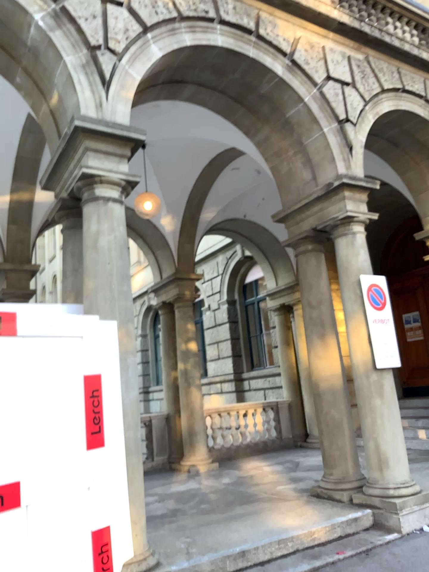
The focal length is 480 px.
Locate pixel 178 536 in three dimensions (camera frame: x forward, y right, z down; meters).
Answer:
(4.26, -0.31, 2.27)

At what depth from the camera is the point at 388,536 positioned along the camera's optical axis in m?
4.50

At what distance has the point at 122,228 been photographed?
3953 mm

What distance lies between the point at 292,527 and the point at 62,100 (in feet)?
14.9

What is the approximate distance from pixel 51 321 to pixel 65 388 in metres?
0.45

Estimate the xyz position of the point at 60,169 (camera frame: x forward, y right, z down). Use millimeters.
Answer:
(4516, -1441, -1036)

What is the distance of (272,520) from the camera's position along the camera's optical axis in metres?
4.60

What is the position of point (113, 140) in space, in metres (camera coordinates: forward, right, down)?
(3.98, -0.83, -1.15)

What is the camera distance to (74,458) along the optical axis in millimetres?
3107

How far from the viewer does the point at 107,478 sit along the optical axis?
3.30 meters

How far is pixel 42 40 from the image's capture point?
4199 millimetres

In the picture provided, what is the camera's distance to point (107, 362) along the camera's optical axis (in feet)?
11.3

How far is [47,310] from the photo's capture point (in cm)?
318

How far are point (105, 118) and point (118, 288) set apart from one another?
146cm

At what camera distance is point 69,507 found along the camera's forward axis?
3004 mm

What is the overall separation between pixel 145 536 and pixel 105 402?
163cm

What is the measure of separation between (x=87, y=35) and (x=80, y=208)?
60.2 inches
